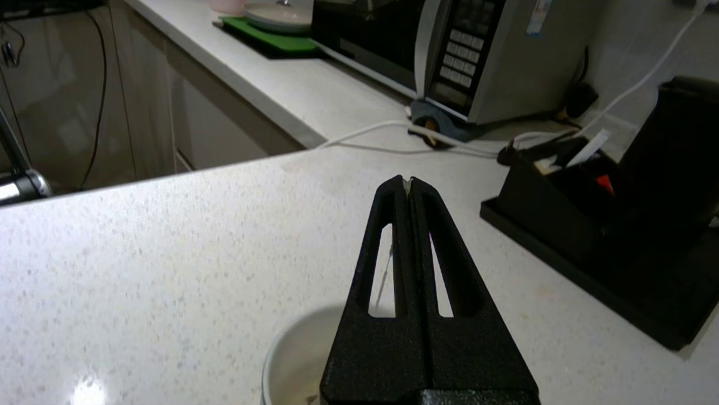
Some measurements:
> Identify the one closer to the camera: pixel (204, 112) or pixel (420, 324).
Pixel (420, 324)
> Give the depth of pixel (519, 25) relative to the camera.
61.2 centimeters
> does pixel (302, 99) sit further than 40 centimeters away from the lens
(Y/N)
Y
